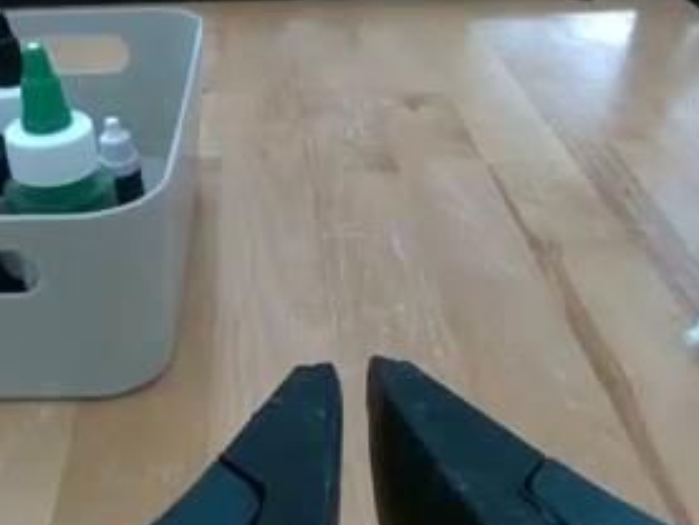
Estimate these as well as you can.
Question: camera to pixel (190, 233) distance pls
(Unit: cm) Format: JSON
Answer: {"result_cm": 38}

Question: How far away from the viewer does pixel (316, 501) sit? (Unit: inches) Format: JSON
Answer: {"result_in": 3}

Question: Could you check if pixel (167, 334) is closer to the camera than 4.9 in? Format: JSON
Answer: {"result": false}

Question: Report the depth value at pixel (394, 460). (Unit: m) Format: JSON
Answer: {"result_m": 0.09}

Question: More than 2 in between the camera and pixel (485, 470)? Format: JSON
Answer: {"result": true}

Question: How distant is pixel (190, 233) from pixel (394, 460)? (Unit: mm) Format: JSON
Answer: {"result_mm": 299}

